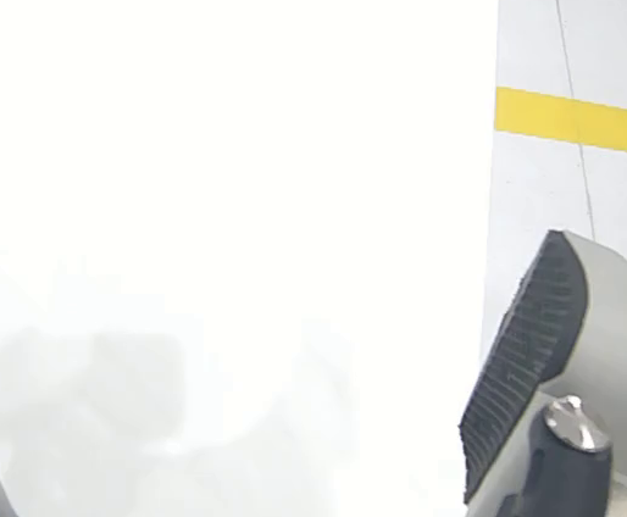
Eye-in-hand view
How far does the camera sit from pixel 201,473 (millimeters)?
Looks like 218 millimeters.
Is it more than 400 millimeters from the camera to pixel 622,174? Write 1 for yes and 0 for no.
1
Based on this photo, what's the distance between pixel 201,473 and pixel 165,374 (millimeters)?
About 38 millimeters, straight-line.
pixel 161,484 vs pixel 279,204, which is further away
Pixel 279,204 is further.
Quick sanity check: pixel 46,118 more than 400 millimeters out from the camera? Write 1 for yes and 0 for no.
0
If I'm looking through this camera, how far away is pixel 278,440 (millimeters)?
Its depth is about 227 millimeters.
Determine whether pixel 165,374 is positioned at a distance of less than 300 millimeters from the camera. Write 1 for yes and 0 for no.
1
